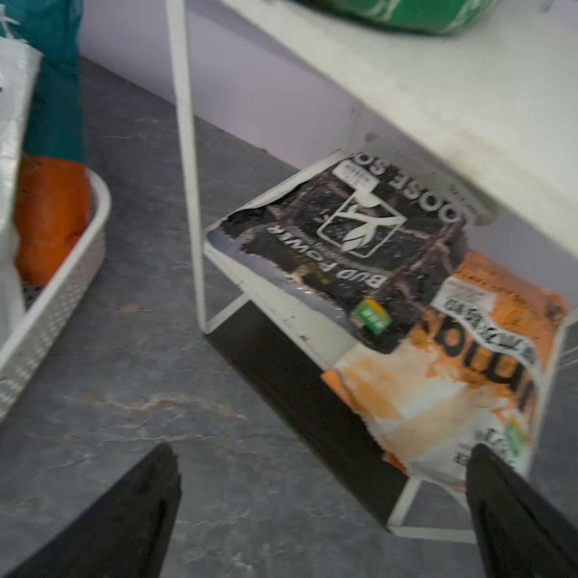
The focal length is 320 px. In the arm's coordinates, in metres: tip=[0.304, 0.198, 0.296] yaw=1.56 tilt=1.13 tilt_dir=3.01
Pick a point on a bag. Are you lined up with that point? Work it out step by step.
Bag: at (455, 392)
Going straight down, the gripper lands at: (246, 521)
Error right in the picture: about 0.106 m
Error up in the picture: about 0.055 m
Picture right, in the arm's axes = (cos(yaw), sin(yaw)) = (cos(1.56), sin(1.56)) = (0.011, 1.000)
Picture up, in the arm's axes = (-sin(yaw), cos(yaw)) = (-1.000, 0.011)
Move = error right * picture right + error up * picture up = 0.106 * (0.011, 1.000) + 0.055 * (-1.000, 0.011) = (-0.054, 0.107) m
New position = tip + move = (0.304, 0.198) + (-0.054, 0.107) = (0.250, 0.305) m
Distance to move = sqrt((-0.054)^2 + 0.107^2) = 0.120 m
Lined up (within 0.02 m)? 0.120 >= 0.02, so no
